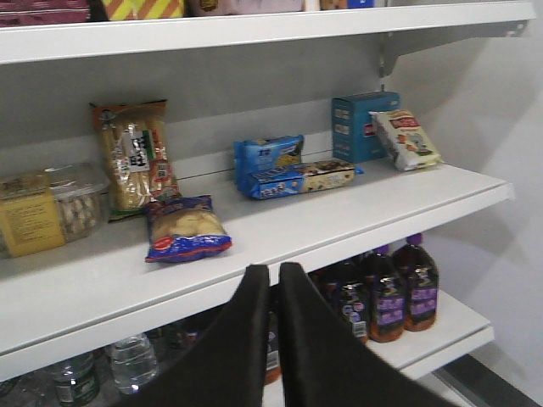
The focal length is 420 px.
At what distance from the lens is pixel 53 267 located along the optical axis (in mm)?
584

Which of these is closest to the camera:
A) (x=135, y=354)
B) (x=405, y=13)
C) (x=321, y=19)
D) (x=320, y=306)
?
(x=320, y=306)

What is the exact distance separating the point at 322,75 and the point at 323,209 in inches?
14.66

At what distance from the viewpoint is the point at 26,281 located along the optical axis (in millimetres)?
551

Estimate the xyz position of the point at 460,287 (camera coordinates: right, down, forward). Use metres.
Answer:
(0.526, 0.270, 1.171)

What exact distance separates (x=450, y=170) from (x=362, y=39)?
0.36 m

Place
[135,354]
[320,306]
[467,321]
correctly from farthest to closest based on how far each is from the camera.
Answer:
[467,321] → [135,354] → [320,306]

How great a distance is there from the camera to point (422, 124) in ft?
3.82

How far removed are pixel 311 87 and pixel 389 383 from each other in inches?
36.19

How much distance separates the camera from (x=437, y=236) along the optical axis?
120.7 centimetres

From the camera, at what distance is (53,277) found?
0.56m

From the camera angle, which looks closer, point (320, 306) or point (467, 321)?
point (320, 306)

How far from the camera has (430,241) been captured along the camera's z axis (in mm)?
1233

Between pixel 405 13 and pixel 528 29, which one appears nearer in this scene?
pixel 405 13

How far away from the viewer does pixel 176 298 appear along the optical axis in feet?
1.67

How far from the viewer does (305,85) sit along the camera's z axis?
0.93m

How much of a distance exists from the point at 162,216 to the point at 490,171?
0.79 meters

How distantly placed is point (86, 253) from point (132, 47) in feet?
1.11

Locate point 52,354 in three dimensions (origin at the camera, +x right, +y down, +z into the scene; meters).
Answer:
(-0.231, 0.173, 0.448)

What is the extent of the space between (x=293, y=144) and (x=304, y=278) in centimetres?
76.1

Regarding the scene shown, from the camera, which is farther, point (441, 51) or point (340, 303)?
point (441, 51)

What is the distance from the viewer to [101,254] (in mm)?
613

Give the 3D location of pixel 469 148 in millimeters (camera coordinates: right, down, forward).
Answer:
(498, -105, 1055)
